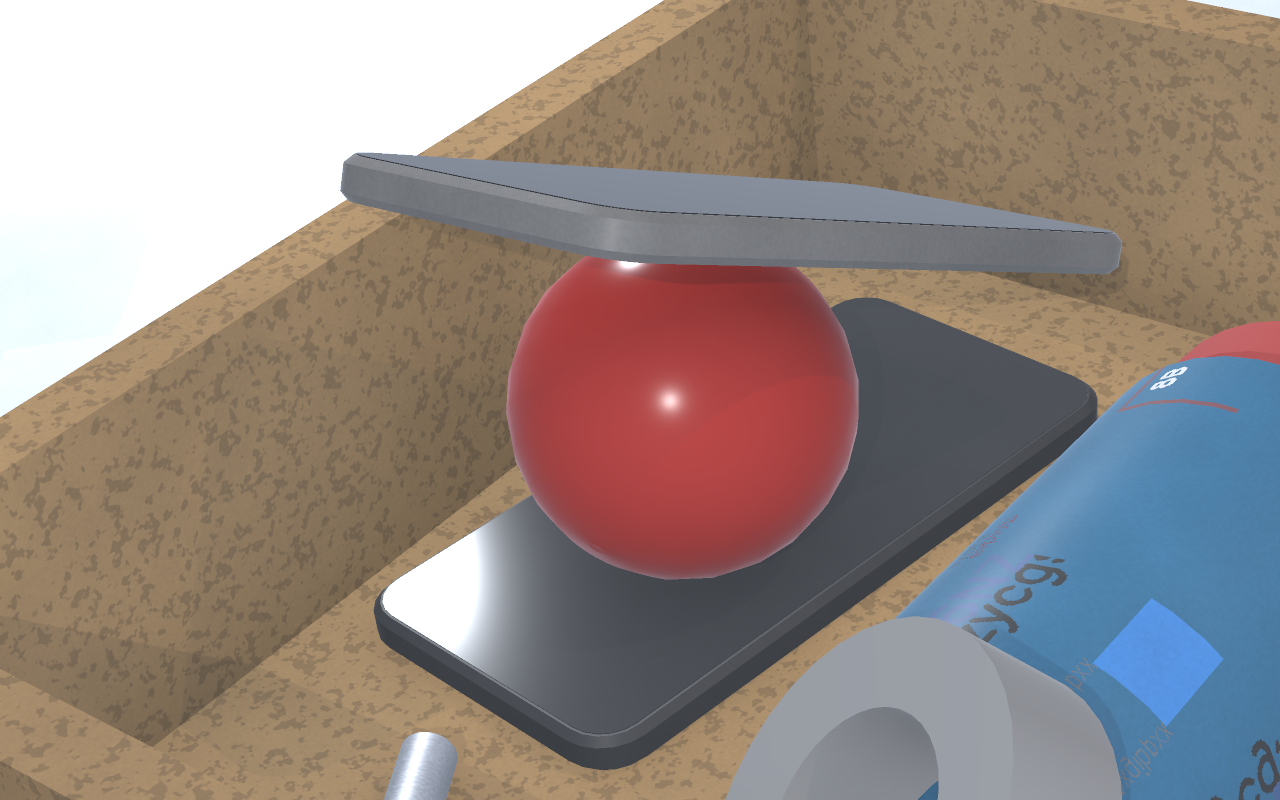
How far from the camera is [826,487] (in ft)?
1.500

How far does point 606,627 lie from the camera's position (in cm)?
47.0

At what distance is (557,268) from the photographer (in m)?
0.526

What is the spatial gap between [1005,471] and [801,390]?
0.242 ft

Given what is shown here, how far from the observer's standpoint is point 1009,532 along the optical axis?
383 millimetres

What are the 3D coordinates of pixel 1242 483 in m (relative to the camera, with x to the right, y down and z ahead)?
(0.093, 0.013, 0.382)

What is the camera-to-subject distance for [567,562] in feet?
1.601

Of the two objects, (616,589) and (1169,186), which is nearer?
(616,589)

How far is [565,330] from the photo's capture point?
449 mm

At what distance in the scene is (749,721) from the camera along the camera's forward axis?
17.92 inches

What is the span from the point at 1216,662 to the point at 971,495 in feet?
0.460

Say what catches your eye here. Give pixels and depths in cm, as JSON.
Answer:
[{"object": "phone", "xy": [705, 639], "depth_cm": 46.4}]

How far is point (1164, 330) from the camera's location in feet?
1.811

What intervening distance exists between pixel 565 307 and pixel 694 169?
112 mm

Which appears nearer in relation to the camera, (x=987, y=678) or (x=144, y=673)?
(x=987, y=678)

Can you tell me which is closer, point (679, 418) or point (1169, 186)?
point (679, 418)

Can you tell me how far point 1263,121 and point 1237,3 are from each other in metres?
0.195

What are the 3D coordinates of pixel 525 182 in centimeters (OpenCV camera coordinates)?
(-1.9, -3.6, 41.2)
